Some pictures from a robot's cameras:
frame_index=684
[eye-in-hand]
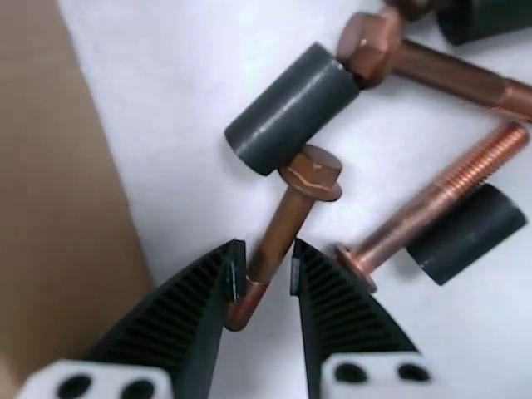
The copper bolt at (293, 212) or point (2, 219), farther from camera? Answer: copper bolt at (293, 212)
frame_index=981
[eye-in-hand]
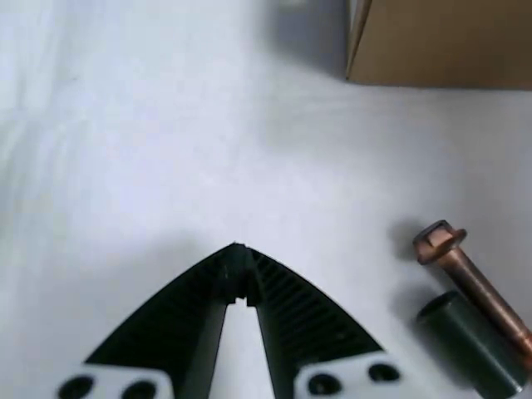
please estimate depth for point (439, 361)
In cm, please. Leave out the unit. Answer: 14.3
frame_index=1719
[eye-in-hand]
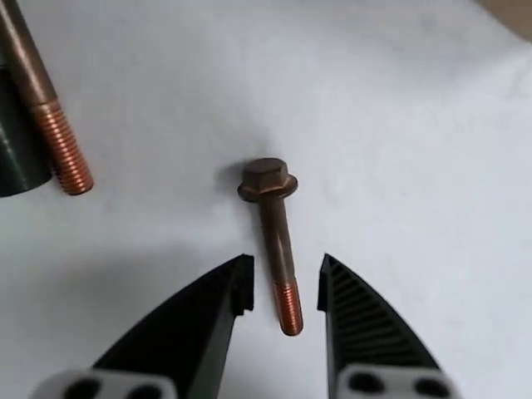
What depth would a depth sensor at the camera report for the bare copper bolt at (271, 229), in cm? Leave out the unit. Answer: 14.7
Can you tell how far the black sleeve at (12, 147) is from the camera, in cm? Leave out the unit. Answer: 11.6
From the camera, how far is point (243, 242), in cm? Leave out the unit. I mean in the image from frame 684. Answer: 13.0
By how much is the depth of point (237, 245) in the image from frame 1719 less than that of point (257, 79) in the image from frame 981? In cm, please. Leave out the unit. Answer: 3.2
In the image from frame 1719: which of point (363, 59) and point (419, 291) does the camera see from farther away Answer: point (419, 291)
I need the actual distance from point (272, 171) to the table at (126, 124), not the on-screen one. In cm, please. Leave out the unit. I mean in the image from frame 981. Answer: 7.6
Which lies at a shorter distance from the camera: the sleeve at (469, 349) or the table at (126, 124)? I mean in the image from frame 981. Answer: sleeve
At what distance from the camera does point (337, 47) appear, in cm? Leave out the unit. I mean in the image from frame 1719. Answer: 13.9
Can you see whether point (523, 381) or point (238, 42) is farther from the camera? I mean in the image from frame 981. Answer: point (238, 42)
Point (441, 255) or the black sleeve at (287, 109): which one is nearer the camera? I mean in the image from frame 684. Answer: black sleeve at (287, 109)
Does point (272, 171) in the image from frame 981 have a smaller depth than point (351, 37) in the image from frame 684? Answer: Nope
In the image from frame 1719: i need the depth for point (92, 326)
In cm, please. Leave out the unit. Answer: 15.5
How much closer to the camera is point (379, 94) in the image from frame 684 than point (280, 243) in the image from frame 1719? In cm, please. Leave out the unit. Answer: 3.7
